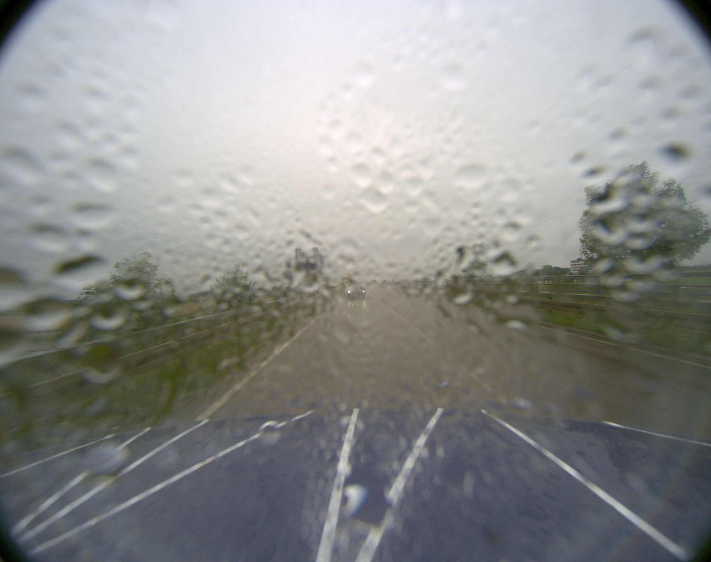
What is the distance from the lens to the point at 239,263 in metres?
25.5

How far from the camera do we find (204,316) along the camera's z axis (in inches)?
604

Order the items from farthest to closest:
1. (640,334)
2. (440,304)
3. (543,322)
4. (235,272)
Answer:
(235,272), (440,304), (543,322), (640,334)

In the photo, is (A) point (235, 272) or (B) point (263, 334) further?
(A) point (235, 272)

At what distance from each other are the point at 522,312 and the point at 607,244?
7.37 metres

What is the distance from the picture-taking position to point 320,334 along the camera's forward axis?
27.2ft

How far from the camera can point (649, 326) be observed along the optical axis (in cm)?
539

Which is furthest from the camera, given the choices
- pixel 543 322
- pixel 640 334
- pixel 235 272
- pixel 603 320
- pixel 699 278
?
pixel 235 272

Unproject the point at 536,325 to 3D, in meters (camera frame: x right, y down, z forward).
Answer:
(5.74, 1.32, 7.95)

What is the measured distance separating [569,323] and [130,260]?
1550cm

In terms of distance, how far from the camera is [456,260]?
1344 inches

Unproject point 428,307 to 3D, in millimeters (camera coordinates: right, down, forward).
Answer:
(4120, 1379, 14445)

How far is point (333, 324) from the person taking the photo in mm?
10136

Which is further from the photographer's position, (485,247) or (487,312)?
(485,247)

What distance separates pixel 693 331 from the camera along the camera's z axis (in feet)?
15.7

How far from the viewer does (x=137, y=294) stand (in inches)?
390

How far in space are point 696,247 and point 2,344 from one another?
9641 centimetres

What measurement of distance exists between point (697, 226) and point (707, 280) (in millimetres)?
9940

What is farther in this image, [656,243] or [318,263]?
[318,263]

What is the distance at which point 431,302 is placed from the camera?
17.5 metres

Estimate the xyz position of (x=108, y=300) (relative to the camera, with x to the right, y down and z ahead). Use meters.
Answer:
(-8.53, 0.58, 8.58)

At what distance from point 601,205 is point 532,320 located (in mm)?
8466

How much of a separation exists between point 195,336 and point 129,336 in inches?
275
